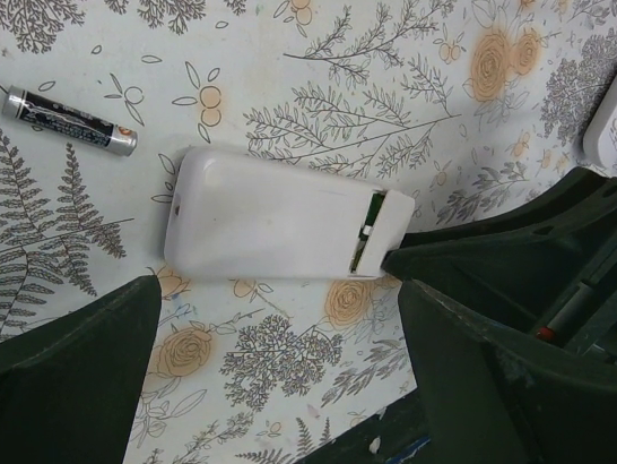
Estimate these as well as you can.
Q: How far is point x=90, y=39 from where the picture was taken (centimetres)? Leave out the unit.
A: 14.9
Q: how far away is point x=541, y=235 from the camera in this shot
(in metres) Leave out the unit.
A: 0.220
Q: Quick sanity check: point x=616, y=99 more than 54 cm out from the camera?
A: No.
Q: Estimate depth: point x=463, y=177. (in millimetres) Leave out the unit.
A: 306
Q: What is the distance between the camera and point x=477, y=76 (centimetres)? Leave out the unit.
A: 28.4
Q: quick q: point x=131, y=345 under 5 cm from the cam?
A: No.
